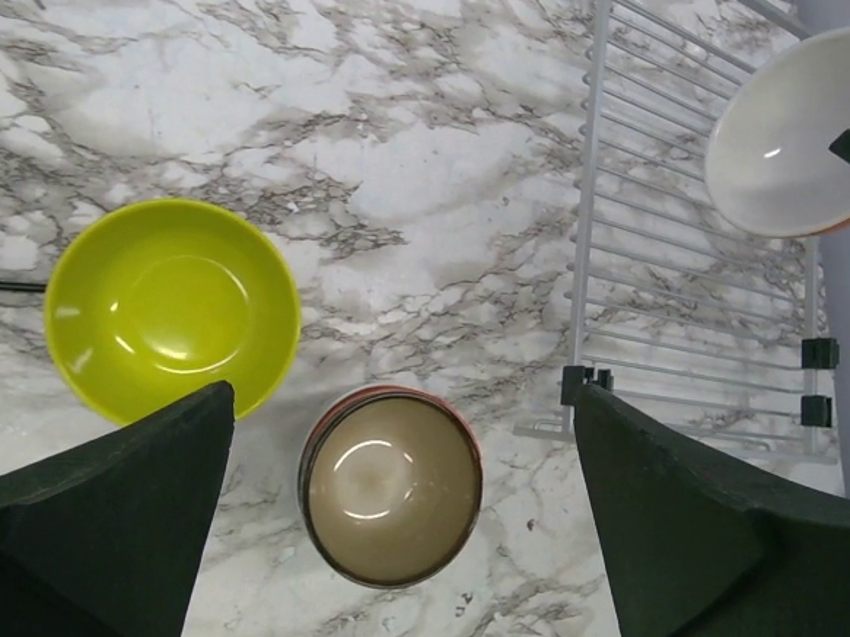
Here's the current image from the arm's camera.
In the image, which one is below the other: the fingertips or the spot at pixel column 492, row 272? In the image, the fingertips are below the spot at pixel column 492, row 272.
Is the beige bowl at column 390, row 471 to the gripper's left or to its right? From what I can see, left.
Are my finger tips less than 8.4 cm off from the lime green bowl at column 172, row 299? No
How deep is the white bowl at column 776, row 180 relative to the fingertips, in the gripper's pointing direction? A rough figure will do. Approx. 20 cm.
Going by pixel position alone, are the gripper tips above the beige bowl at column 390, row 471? Yes.
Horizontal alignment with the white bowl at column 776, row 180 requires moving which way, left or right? Right!
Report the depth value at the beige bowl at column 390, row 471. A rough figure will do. That's 39 cm.
